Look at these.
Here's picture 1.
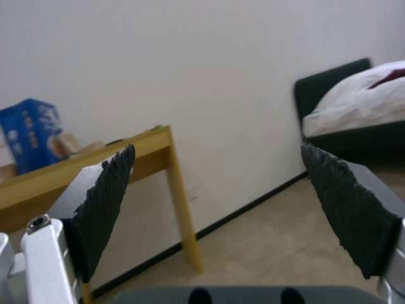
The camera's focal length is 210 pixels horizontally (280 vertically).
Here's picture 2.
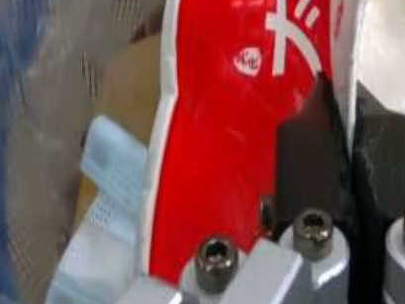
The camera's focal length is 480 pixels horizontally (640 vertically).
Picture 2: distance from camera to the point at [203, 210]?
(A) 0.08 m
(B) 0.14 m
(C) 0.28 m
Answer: B
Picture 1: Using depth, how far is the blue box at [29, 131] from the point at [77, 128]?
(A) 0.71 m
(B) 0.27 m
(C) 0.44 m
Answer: C
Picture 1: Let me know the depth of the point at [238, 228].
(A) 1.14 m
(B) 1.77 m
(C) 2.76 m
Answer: B
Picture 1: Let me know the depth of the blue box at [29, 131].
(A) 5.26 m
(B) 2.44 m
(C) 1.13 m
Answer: C
